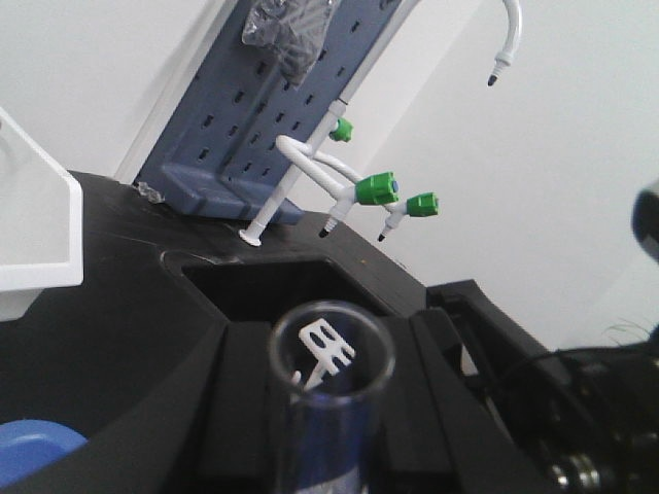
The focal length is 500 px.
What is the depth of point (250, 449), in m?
0.078
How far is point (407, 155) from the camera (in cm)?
143.5
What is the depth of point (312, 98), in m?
0.991
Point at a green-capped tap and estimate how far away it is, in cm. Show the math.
Location: (378, 189)
Endpoints: (374, 175), (379, 204)
Apparent size = √((379 − 374)² + (204 − 175)²) = 29 px
True size ≈ 4.0 cm
Depth = focal length × true size ÷ apparent size = 500 × 4.0 ÷ 29 = 69.0 cm
